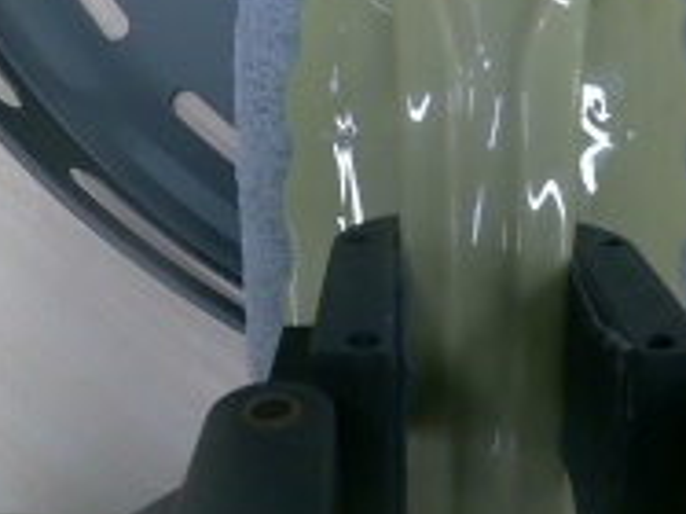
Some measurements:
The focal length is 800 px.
Input: Judging from the image, how far is the spot at (108,20) from the spot at (192,137) in cm?
Output: 3.9 centimeters
Input: Which is nearer to the camera, would you say: the spot at (115,368) or the spot at (203,299)?
Output: the spot at (203,299)
Input: Say the depth of the spot at (192,137). (in cm)
Output: 22.8 centimeters
Input: Depth estimate for the spot at (533,442), please. (in cm)
Output: 9.5 centimeters
Input: So how far away from us is the spot at (108,20) in this picture in cm?
Output: 22.3 centimeters
Input: Work out how far the spot at (489,244) is from the camera's viewpoint. (in cm)
Output: 9.2 centimeters
